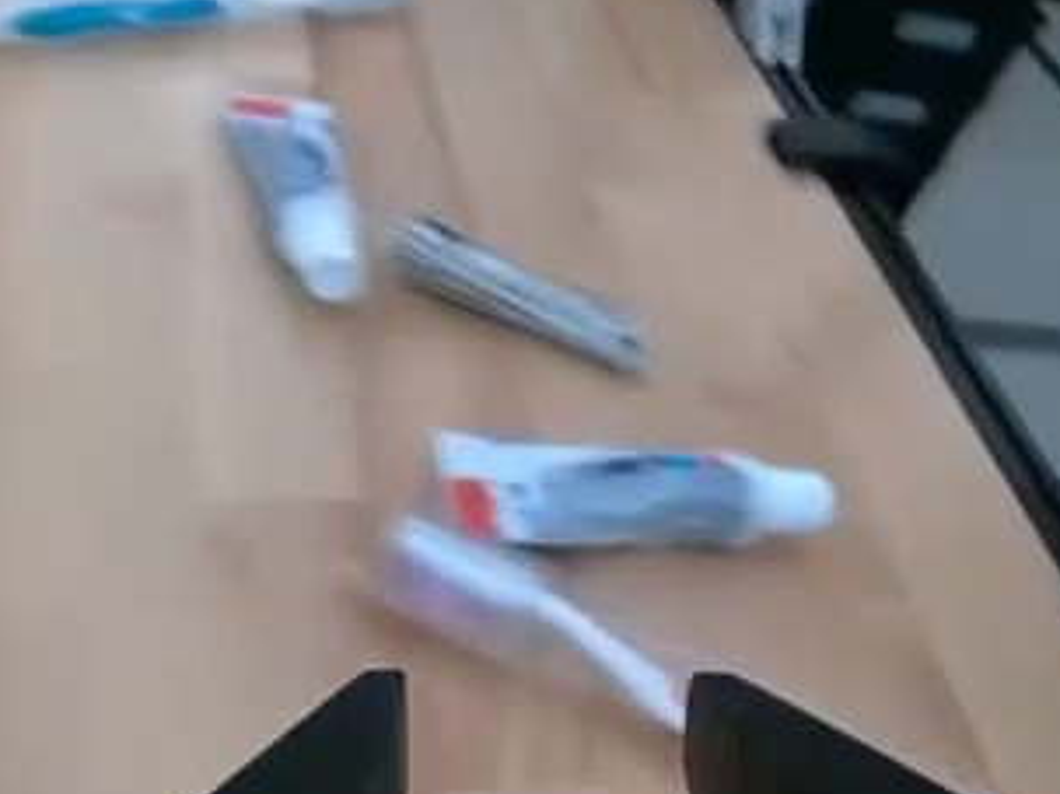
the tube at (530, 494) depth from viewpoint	28 cm
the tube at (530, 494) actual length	10 cm
